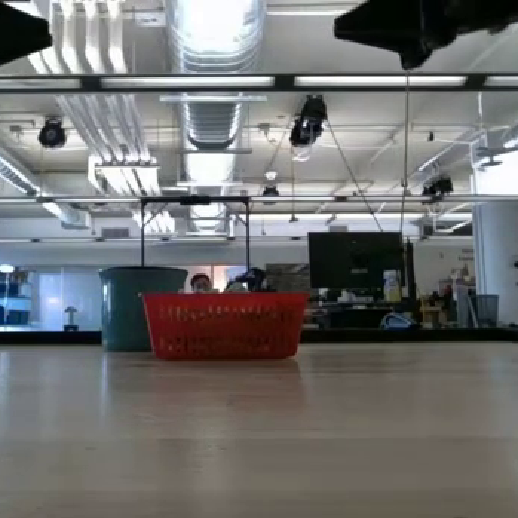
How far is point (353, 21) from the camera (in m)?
0.425
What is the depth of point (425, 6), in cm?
38.9
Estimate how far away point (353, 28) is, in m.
0.426
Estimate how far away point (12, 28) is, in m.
0.425
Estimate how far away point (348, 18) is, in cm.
42.7
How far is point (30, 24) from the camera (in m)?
0.432
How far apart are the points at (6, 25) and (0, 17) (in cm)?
0.9
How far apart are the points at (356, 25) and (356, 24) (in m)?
0.001
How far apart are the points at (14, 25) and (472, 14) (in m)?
0.392
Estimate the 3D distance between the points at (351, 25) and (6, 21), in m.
0.301
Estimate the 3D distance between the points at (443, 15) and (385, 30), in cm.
4.5
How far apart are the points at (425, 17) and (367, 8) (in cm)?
5.2
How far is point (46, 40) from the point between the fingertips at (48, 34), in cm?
1.4
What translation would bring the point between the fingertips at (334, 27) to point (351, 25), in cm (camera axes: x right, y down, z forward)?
1.1, 0.6, -1.4
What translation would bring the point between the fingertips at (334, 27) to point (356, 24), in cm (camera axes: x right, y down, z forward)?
1.5, 0.6, -1.6
